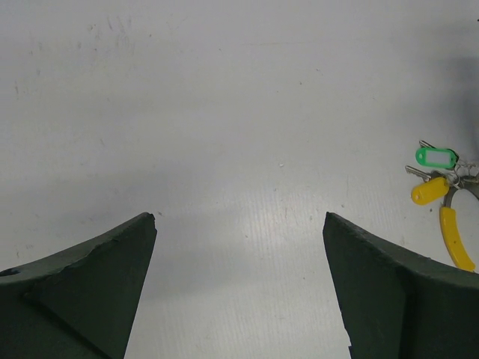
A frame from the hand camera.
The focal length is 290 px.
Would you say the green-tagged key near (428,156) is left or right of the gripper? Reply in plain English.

To line up with the green-tagged key near (428,156), the gripper must shift right.

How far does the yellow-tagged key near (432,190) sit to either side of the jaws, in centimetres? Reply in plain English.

To line the gripper up with the yellow-tagged key near (432,190), it needs to move 22.2 cm right.

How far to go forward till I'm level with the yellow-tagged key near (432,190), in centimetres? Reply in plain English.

In the gripper's forward direction, the gap from the tips to the yellow-tagged key near (432,190) measures 13.0 cm.

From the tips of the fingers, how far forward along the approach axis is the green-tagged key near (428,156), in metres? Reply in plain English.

Along the gripper's pointing direction, the green-tagged key near (428,156) lies ahead of the fingertips by 0.164 m.

